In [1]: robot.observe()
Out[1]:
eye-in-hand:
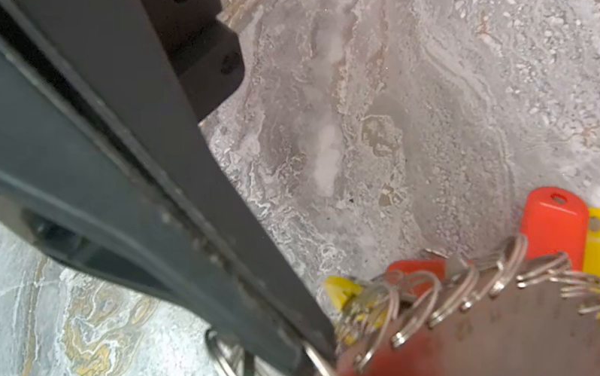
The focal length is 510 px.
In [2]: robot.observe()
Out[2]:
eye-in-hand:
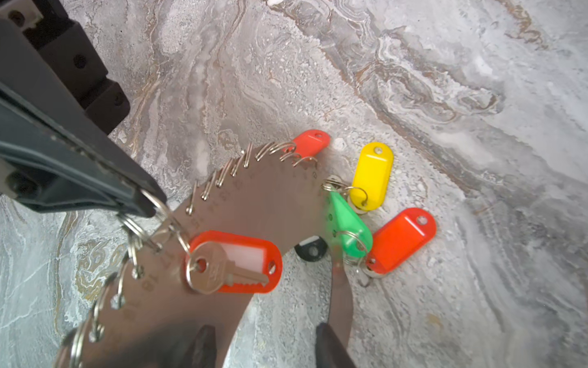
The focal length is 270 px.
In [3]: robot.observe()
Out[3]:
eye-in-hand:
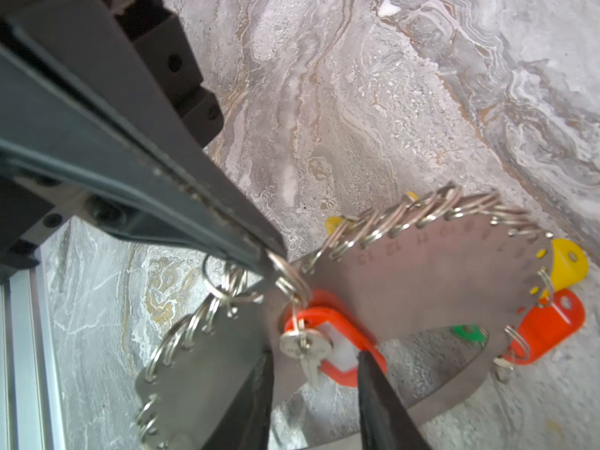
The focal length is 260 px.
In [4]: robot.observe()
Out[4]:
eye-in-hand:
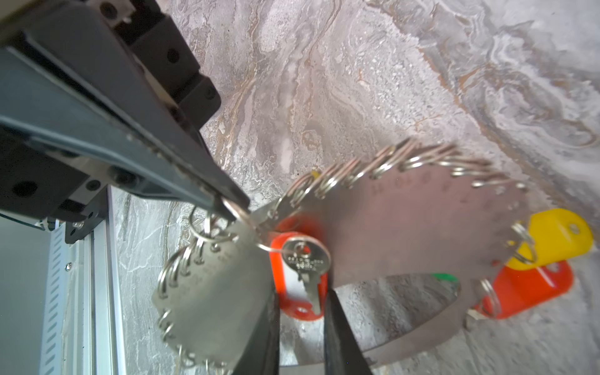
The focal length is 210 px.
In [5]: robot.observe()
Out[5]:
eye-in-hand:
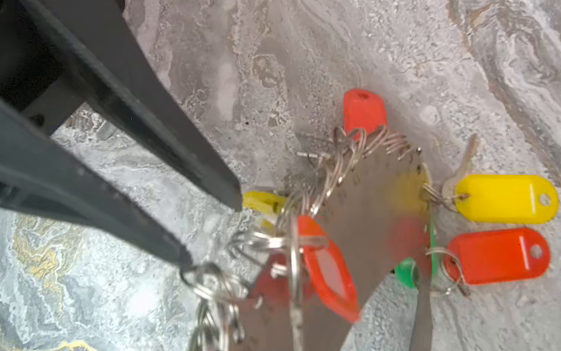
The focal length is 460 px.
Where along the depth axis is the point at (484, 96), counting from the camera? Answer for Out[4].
146 millimeters
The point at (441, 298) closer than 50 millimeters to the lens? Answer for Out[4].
no
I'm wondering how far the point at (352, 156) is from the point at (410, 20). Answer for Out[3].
131 millimeters
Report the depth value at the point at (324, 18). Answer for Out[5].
261 millimeters
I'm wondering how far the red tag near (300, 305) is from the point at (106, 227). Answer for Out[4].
310 millimeters
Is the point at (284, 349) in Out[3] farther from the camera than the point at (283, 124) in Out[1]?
no
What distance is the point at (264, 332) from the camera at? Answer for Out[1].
80 millimeters
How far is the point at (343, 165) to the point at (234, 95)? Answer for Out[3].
134 millimeters
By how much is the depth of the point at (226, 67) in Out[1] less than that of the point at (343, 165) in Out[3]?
41 millimeters
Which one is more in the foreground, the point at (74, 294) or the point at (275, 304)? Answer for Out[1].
the point at (275, 304)
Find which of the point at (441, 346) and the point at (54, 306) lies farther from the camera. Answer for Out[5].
the point at (54, 306)
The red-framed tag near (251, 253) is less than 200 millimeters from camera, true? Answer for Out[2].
yes
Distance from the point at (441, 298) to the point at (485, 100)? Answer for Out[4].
126 millimeters
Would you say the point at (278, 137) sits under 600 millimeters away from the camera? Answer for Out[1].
yes
